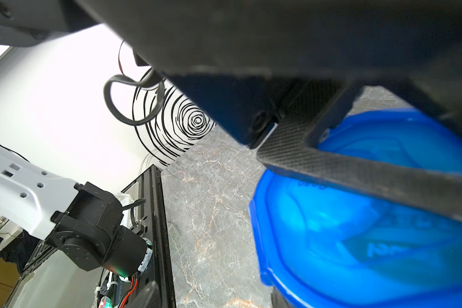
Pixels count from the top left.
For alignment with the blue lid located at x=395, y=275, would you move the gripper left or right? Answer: right
